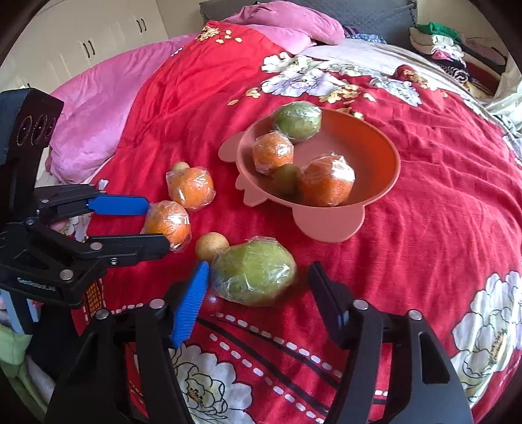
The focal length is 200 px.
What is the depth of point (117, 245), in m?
0.093
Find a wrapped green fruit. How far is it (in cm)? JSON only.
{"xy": [254, 272], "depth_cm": 10.5}
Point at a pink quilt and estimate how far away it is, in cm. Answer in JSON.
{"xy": [108, 108], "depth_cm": 26.4}
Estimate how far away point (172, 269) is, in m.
0.144
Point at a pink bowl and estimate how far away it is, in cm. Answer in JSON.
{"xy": [382, 143], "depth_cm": 15.0}
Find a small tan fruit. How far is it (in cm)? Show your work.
Pixel: (212, 246)
Opposite edges: (196, 256), (223, 235)
Apparent size = sqrt((223 - 196)**2 + (256 - 235)**2) = 34 px
Actual size ~ 2.5 cm
Distance from the camera = focal length * actual size / apparent size = 200 * 2.5 / 34 = 14.7 cm
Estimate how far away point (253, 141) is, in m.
0.200
